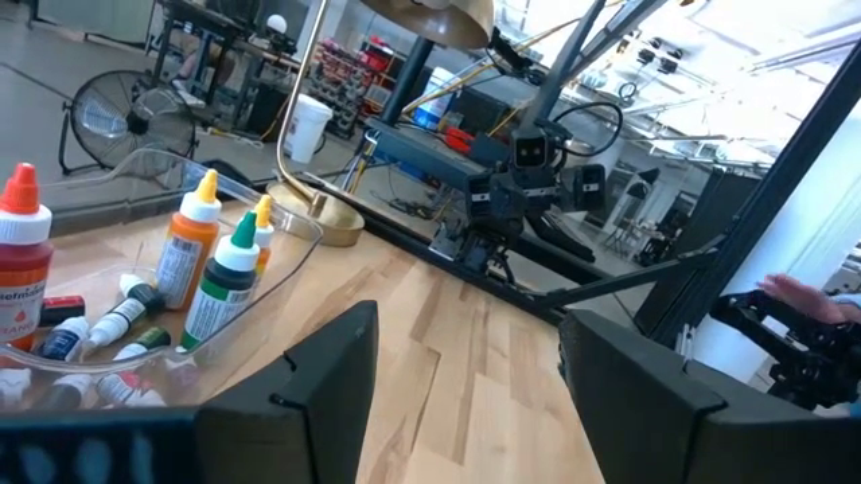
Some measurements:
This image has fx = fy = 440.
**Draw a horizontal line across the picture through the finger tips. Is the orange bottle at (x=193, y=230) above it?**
Yes.

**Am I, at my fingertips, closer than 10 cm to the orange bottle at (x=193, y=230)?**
no

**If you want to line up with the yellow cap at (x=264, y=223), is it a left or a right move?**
left

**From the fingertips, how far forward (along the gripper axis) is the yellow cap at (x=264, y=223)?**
Around 23.2 cm forward.

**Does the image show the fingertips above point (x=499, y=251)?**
No.

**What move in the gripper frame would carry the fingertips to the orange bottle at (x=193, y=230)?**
The gripper should go 19.9 cm left, 4.8 cm down and 22.4 cm forward.

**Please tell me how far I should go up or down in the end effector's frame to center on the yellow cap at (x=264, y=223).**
For the arm to point straight at the yellow cap at (x=264, y=223), its up/down shift in the end effector's frame is 4.5 cm down.

